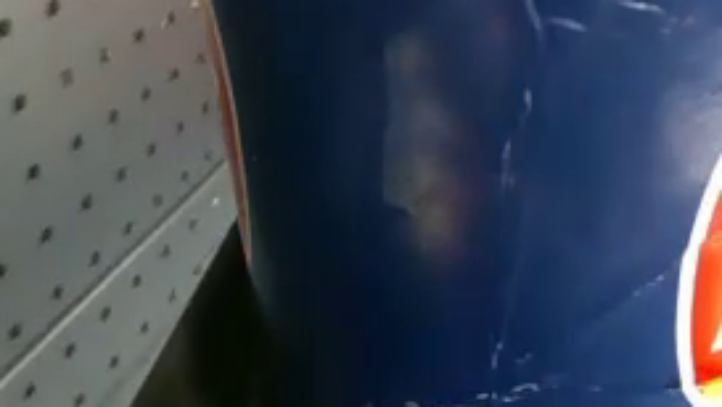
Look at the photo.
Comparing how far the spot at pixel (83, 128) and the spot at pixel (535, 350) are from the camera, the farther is the spot at pixel (83, 128).
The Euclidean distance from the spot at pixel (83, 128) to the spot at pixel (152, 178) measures 0.058 m.
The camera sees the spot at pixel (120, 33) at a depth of 0.391 m.
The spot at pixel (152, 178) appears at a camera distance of 0.422 m.
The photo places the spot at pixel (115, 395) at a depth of 0.407 m.
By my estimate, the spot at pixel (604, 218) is 0.062 m from the camera.
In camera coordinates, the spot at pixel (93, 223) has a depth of 0.382 m.
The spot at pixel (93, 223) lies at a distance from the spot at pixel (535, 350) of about 0.340 m.
